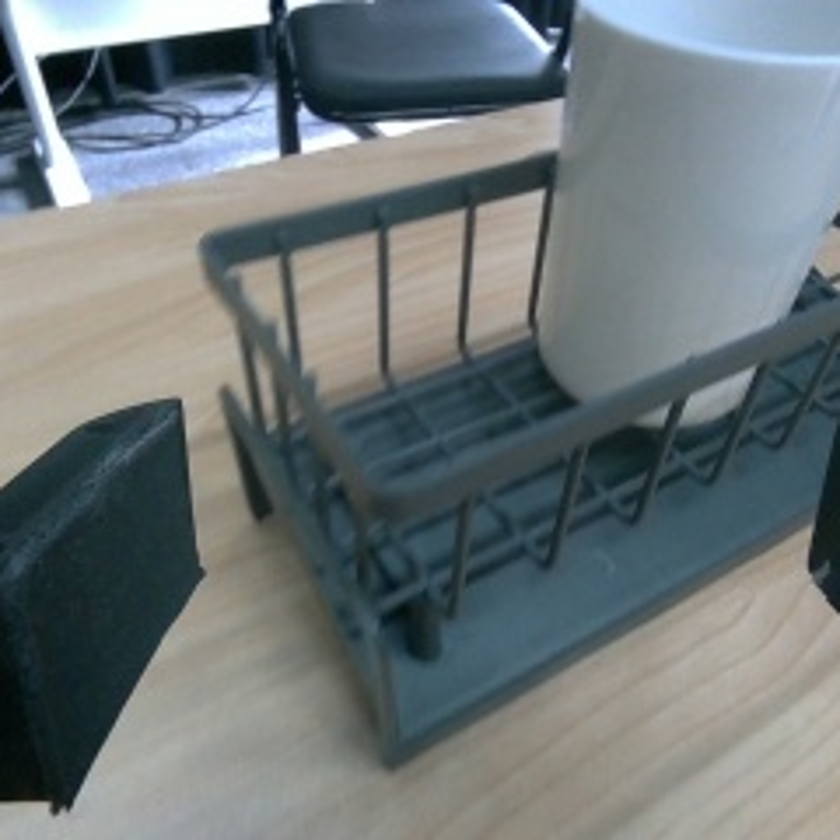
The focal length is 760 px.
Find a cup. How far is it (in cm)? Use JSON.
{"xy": [708, 194], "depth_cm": 16.0}
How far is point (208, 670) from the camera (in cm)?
20.9
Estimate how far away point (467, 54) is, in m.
1.041
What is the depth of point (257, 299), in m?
0.330
